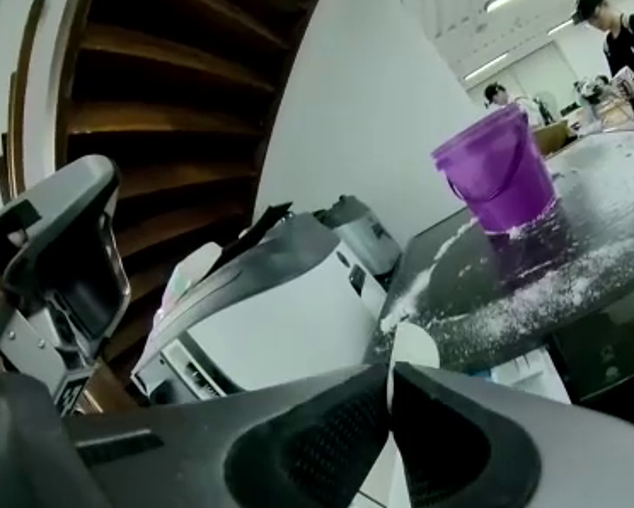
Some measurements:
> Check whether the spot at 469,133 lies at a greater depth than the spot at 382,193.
no
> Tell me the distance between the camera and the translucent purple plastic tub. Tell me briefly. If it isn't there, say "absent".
28.7 centimetres.
